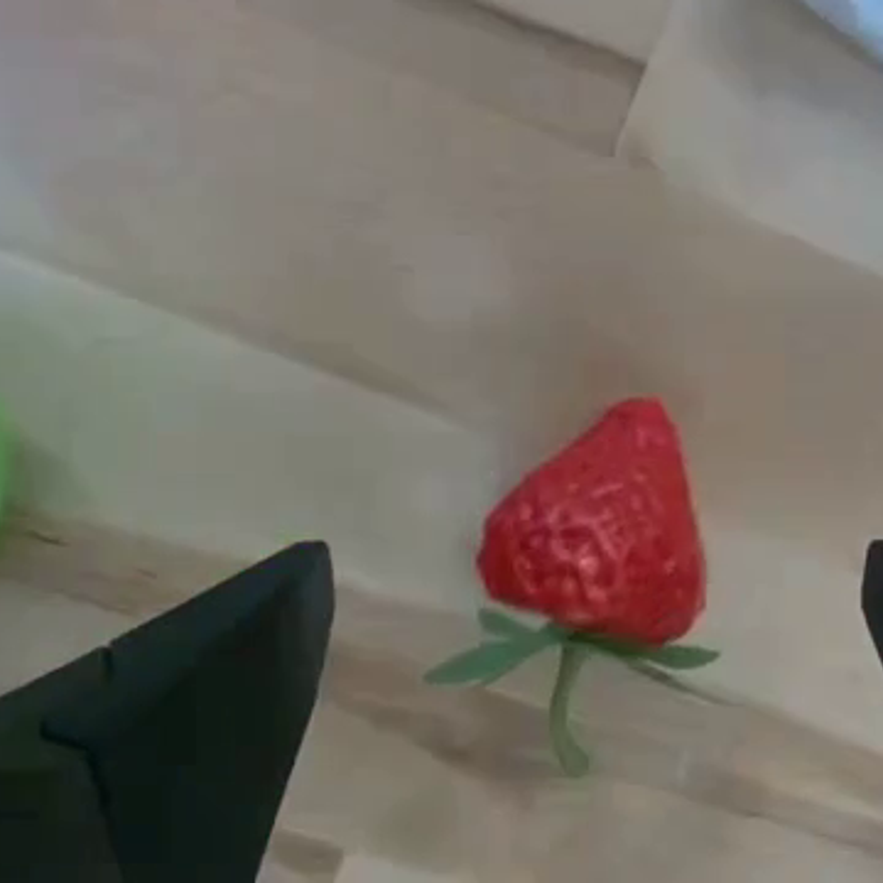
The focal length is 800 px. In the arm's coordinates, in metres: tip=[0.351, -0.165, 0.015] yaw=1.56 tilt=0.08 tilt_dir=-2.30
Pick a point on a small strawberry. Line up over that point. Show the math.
Small strawberry: at (597, 526)
Going straight down, the gripper lands at: (622, 576)
Error right in the image ≈ -0.004 m
Error up in the image ≈ 0.010 m
Image right, in the arm's axes = (cos(yaw), sin(yaw)) = (cos(1.56), sin(1.56)) = (0.011, 1.000)
Image up, in the arm's axes = (-sin(yaw), cos(yaw)) = (-1.000, 0.011)
Move = error right · image right + error up · image up = -0.004 · (0.011, 1.000) + 0.010 · (-1.000, 0.011) = (-0.010, -0.004) m
Goal = tip + move = (0.351, -0.165) + (-0.010, -0.004) = (0.341, -0.169) m
Length of the move = √((-0.010)² + (-0.004)²) = 0.011 m
Already lined up (within 0.02 m)? 0.011 < 0.02, so yes
